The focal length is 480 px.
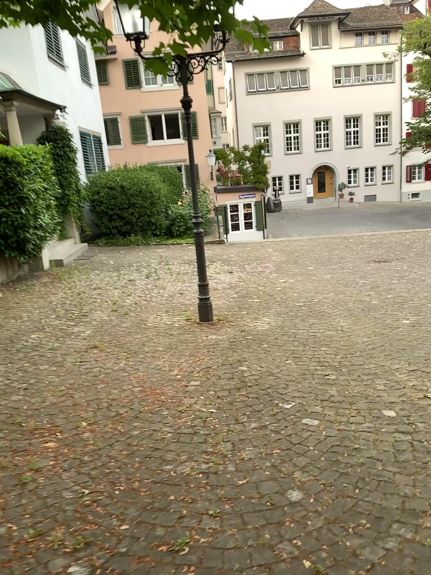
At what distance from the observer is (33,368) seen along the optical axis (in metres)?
4.50

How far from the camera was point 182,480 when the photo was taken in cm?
258

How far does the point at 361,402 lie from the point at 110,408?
1.82 m

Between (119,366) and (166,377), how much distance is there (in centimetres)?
58

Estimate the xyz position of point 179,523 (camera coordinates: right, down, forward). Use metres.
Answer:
(-0.17, 1.11, 2.24)

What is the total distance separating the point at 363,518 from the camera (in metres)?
2.19

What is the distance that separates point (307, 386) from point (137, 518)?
183cm

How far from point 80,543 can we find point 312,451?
1333 mm

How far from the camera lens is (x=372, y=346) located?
15.0 feet

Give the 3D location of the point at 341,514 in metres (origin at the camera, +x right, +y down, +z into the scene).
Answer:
(0.58, 1.06, 2.23)

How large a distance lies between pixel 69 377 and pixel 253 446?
203 centimetres

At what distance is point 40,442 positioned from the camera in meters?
3.11

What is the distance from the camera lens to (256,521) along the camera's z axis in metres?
2.22

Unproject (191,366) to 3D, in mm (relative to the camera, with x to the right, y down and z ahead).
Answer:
(-230, 724, 4316)

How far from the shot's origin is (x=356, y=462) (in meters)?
2.62

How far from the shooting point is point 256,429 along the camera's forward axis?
3.09 meters

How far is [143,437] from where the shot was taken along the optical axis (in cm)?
307
